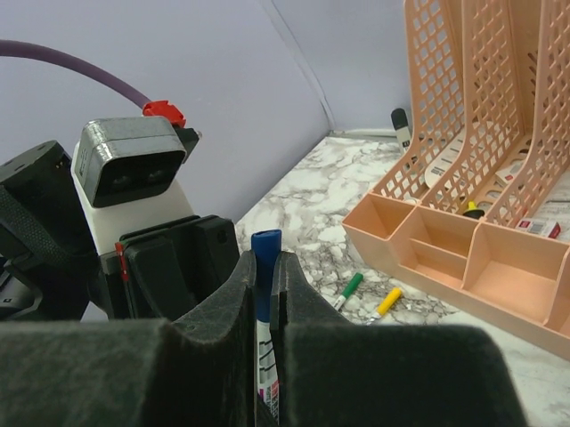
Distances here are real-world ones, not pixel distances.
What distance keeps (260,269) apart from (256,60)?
0.735 m

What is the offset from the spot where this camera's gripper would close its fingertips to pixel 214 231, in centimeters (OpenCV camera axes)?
(-3.4, -0.9, 4.6)

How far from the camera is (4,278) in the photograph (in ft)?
0.814

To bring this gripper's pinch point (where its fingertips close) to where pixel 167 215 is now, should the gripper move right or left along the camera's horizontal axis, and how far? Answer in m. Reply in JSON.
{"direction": "left", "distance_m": 0.061}

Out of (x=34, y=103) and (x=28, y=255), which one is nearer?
(x=28, y=255)

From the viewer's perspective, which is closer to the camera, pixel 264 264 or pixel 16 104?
pixel 264 264

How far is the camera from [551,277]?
1.131 ft

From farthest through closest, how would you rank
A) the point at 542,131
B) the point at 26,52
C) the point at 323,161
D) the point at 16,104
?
the point at 323,161 > the point at 16,104 > the point at 542,131 > the point at 26,52

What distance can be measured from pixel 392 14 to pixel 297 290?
1.990 ft

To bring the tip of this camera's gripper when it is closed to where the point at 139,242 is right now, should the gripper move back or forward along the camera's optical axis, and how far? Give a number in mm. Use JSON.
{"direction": "forward", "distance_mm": 26}

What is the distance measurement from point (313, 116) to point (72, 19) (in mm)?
527

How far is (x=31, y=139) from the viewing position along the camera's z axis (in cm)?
58.3

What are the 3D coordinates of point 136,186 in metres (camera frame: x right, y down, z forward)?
(-0.075, -0.014, 0.175)

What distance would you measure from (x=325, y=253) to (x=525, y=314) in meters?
0.298

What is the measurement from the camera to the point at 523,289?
35.6cm

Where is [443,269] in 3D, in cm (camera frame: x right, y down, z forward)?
(19.0, 6.6, 42.5)

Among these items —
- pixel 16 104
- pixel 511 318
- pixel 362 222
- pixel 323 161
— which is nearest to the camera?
pixel 511 318

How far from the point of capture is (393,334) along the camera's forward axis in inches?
1.33

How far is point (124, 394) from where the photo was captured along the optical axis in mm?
30

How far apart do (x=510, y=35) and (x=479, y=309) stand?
1.171ft

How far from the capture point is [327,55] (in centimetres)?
74.7

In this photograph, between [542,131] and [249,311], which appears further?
[542,131]

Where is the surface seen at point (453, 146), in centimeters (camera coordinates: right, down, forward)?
(26.8, -11.0, 55.9)

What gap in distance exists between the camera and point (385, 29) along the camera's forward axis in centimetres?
59.8

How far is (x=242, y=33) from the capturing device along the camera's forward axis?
739mm

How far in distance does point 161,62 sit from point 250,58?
0.633 ft

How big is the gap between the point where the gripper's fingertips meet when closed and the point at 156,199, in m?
0.084
